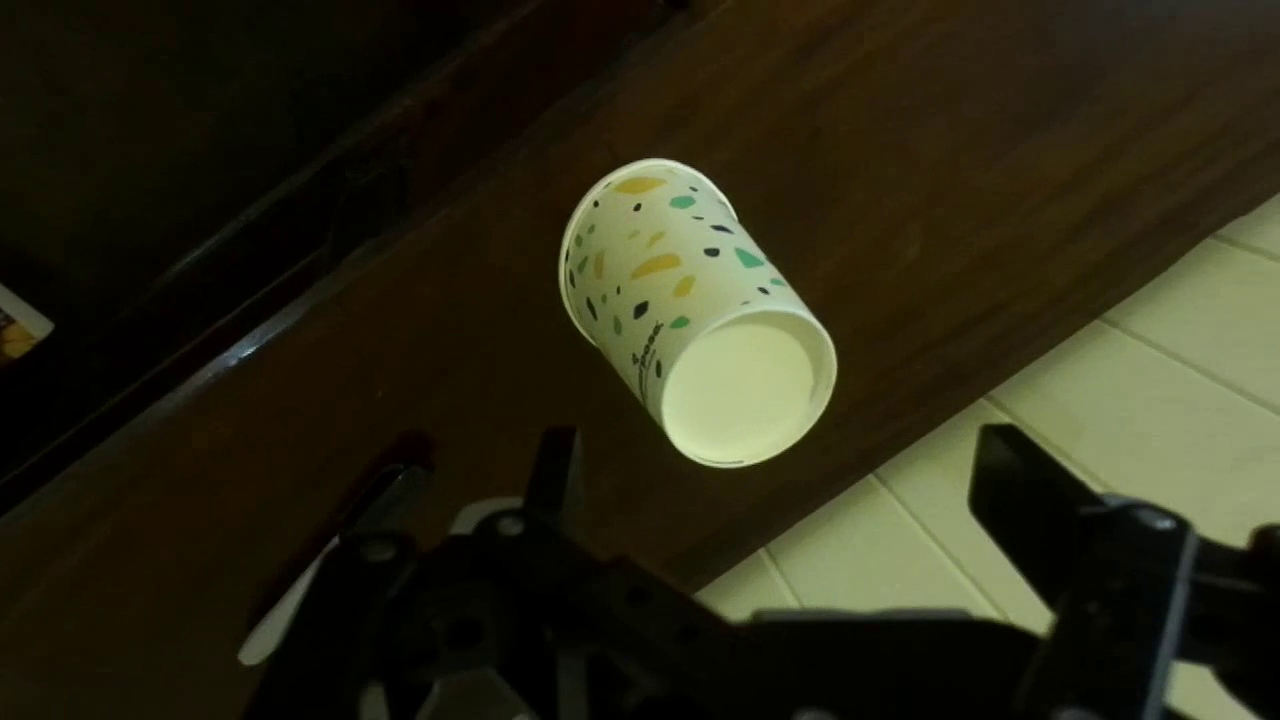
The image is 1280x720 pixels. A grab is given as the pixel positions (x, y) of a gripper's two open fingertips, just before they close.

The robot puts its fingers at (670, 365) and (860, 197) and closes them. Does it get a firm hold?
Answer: No

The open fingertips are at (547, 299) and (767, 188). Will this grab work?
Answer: No

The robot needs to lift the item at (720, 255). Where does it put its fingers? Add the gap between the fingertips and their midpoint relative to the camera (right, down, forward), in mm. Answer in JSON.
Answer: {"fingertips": [[607, 407], [801, 247]], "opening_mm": 86, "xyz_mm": [20, -12, 253]}

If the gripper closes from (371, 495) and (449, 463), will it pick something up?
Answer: No

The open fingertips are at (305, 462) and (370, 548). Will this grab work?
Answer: No

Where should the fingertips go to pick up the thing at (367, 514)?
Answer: [[358, 443], [419, 530]]

